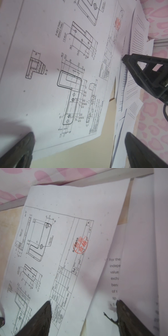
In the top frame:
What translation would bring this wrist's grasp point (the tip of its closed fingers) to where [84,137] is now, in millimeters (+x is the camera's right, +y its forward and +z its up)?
(5, 70, -36)

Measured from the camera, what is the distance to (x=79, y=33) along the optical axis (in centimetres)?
12.3

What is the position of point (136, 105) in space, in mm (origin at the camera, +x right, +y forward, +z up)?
(253, 469, -99)

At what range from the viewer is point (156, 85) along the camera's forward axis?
16.6 cm

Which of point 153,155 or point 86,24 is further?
point 86,24

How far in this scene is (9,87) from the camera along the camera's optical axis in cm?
7.4

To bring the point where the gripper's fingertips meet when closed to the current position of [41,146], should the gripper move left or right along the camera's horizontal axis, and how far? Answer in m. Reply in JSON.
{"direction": "left", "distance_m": 0.042}

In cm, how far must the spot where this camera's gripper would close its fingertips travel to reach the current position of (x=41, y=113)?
4.5

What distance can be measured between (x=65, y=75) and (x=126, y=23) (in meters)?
0.212

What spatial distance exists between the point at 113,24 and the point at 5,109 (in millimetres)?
208

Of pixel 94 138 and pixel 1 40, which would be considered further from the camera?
pixel 94 138

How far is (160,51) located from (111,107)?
56.5 centimetres

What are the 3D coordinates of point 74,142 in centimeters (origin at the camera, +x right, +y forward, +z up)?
(-1.5, 14.6, -8.4)

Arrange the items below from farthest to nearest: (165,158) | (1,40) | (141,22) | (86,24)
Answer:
(165,158)
(141,22)
(86,24)
(1,40)

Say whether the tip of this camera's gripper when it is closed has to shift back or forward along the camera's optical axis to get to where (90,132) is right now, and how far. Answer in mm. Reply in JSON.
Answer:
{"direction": "forward", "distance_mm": 84}

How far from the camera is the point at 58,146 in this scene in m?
0.121

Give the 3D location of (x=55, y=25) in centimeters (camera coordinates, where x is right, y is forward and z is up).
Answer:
(-3.0, 9.6, 5.7)

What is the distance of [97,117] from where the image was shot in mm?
191

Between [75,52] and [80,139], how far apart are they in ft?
0.429

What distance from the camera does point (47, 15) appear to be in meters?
0.089

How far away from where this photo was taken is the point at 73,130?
140mm

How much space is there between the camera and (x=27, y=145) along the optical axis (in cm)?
8.0

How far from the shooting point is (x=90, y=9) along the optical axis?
0.132 m

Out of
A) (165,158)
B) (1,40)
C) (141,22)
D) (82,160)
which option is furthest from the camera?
(165,158)

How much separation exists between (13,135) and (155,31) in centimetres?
62.1

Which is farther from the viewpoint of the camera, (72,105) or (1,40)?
(72,105)

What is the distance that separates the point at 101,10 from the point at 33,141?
19.0 cm
